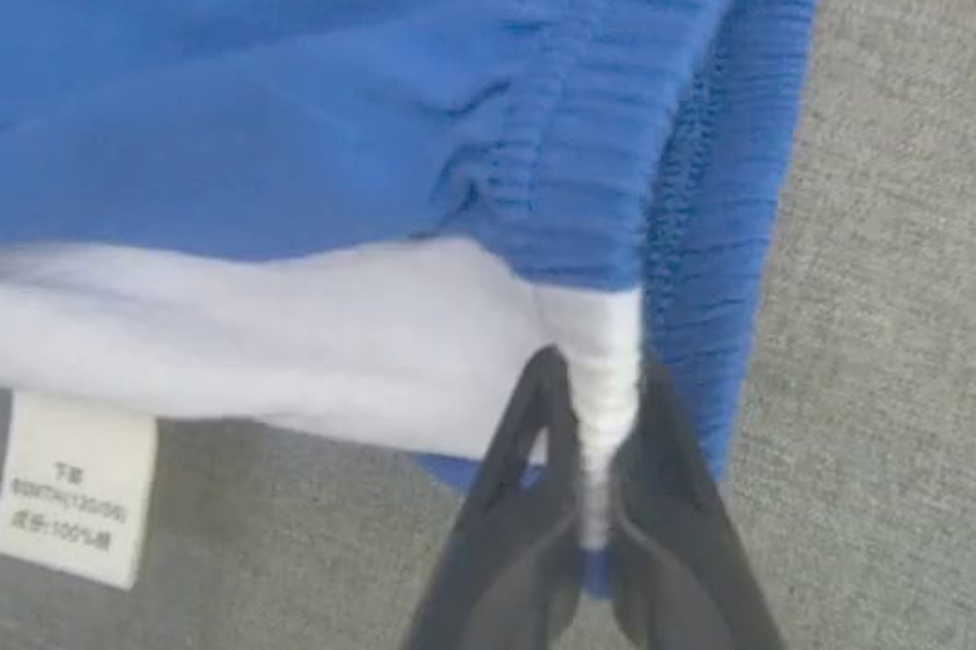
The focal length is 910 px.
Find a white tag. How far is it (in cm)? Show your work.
Location: (70, 489)
Edges: (57, 569), (91, 406)
Size in the image = √((91 − 57)² + (569 − 406)²) = 167 px
Actual size ≈ 2.4 cm
Distance = focal length × actual size / size in the image = 910 × 2.4 / 167 = 13.1 cm
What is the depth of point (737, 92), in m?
0.134
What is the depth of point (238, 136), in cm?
12.2
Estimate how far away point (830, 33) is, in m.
0.142
